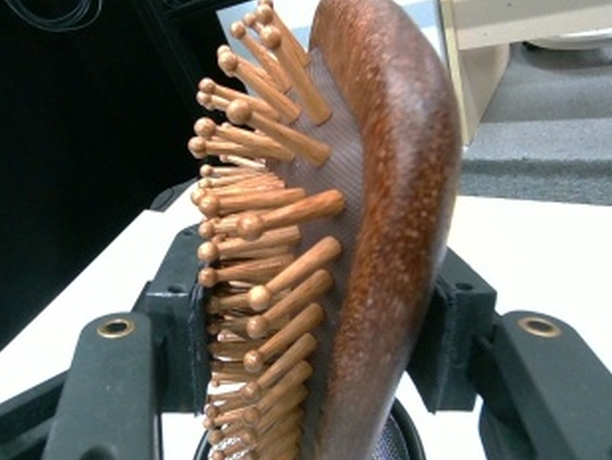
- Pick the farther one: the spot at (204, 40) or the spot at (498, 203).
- the spot at (204, 40)
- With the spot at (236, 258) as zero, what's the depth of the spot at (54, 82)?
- 107.5 cm
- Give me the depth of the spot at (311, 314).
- 8.0 cm
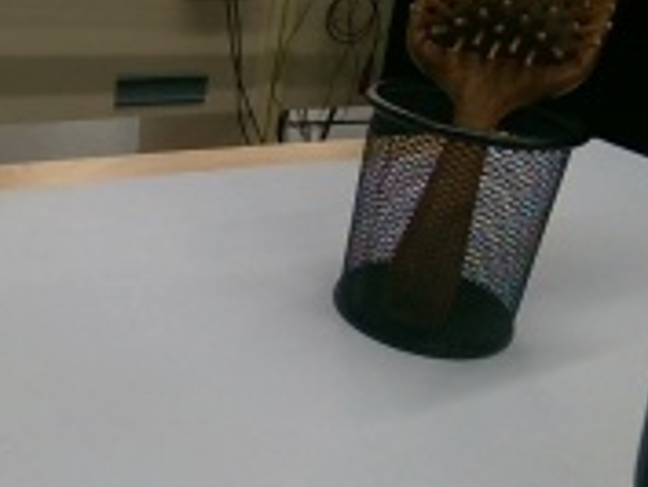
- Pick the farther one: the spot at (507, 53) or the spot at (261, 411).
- the spot at (507, 53)
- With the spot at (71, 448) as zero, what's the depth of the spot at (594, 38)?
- 11.2 cm
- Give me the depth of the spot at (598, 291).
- 44.5 cm
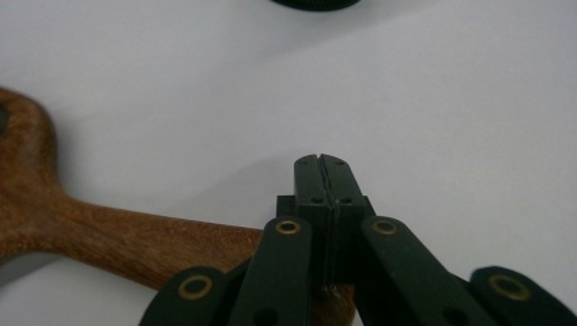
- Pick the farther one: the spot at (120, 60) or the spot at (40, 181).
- the spot at (120, 60)
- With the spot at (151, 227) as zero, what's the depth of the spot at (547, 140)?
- 6.1 cm
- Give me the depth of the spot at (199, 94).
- 13.2 cm
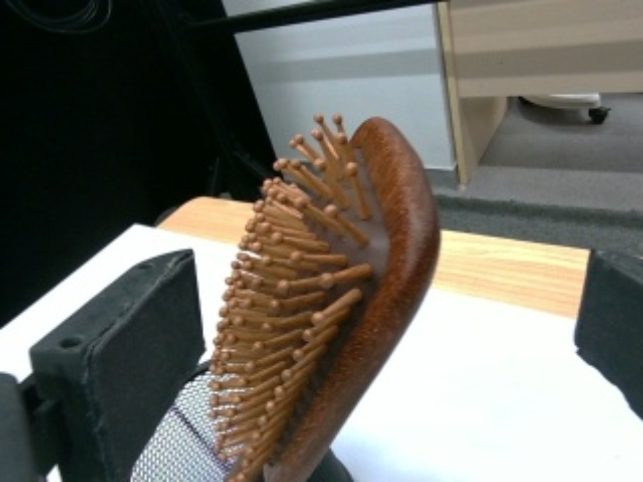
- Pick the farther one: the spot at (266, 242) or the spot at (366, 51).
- the spot at (366, 51)
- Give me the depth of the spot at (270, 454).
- 12.9 cm
